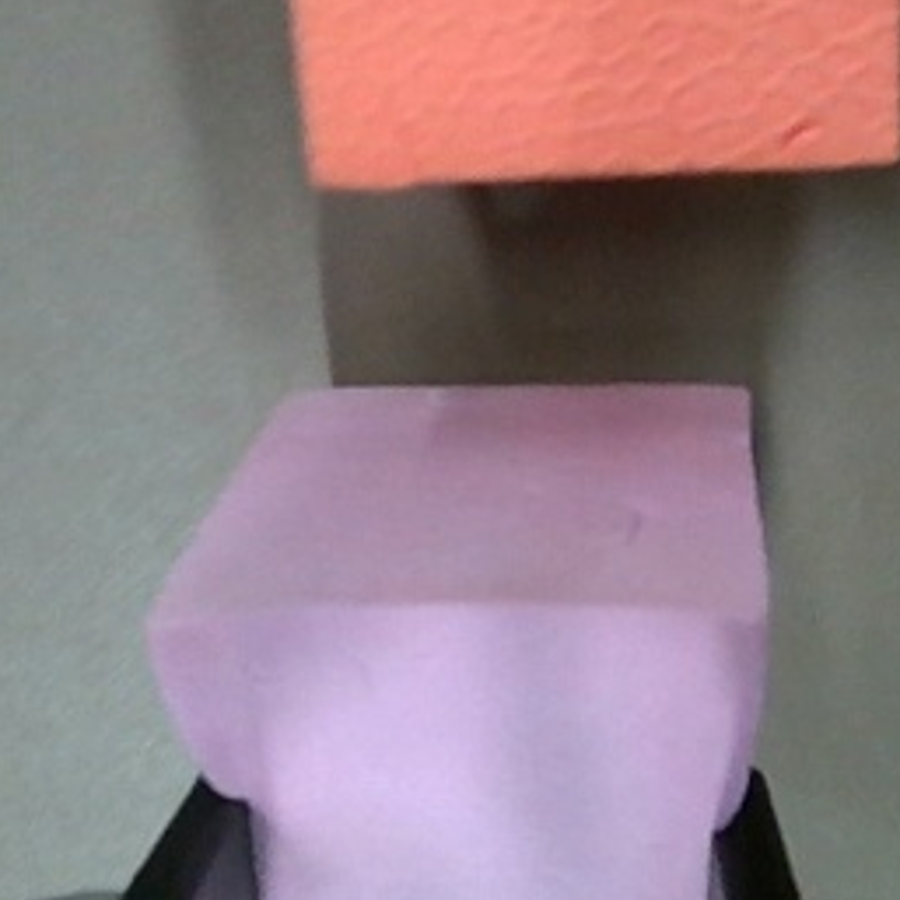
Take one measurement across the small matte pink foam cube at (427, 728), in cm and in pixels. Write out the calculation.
Real size: about 5.9 cm
Edges: (180, 728), (754, 728)
Size in pixels = 754 - 180 = 574 px
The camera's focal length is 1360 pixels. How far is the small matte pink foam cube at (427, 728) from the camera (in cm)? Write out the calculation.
Distance from the camera = focal length * real size / size in pixels = 1360 * 5.9 / 574 = 14.0 cm
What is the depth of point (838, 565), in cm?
22.1
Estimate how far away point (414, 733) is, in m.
0.137
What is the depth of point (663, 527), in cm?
14.5
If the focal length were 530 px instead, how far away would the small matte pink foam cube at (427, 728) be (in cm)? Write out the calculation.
Distance from the camera = focal length * real size / size in pixels = 530 * 5.9 / 574 = 5.4 cm
